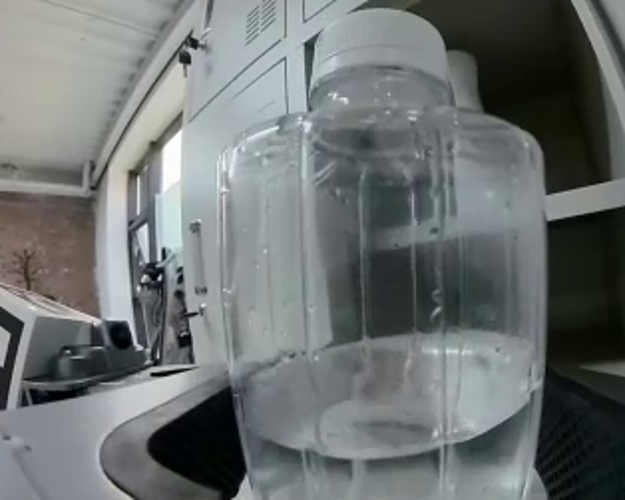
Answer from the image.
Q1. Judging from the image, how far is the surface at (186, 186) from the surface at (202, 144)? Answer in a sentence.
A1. The Euclidean distance from the surface at (186, 186) to the surface at (202, 144) measures 7.8 centimeters.

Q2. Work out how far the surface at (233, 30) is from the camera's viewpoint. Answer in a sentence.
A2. The camera sees the surface at (233, 30) at a depth of 39.6 centimeters.

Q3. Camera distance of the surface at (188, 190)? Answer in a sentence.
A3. Relative to the camera, the surface at (188, 190) sits at a depth of 48.1 centimeters.

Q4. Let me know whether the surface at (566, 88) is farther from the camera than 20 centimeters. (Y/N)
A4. Y

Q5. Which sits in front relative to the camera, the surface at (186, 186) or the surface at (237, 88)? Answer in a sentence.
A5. The nearer to the camera, of the surface at (186, 186) and the surface at (237, 88), is the surface at (237, 88).

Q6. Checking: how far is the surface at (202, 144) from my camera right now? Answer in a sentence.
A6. In camera coordinates, the surface at (202, 144) has a depth of 44.7 centimeters.

